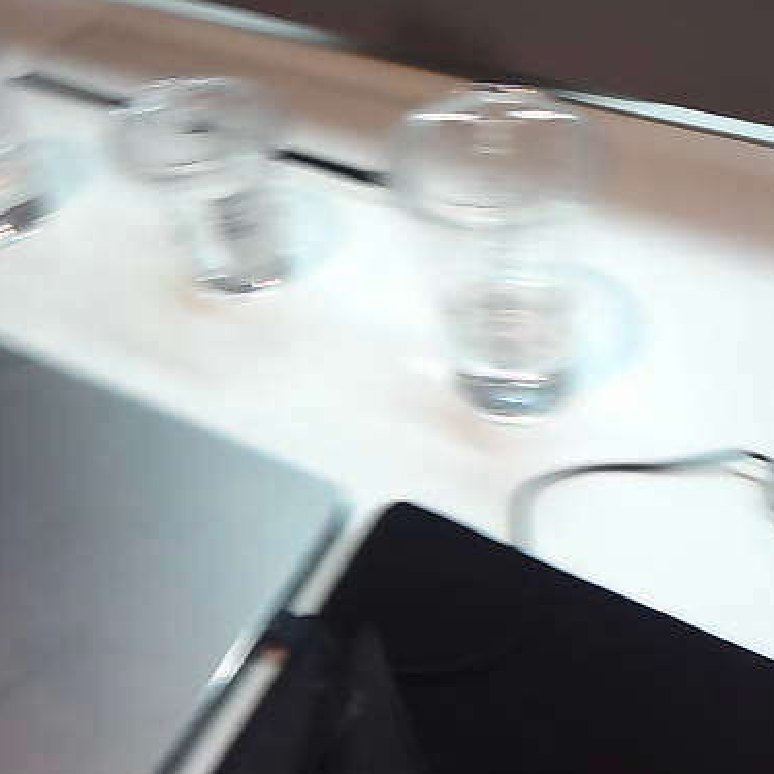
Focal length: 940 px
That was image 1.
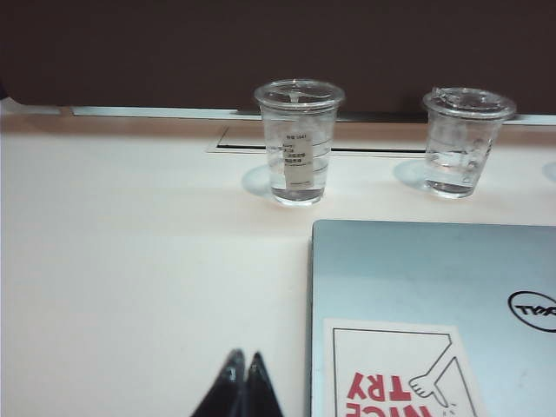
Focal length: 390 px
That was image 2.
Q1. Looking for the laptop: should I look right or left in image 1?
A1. left

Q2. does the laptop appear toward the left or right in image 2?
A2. right

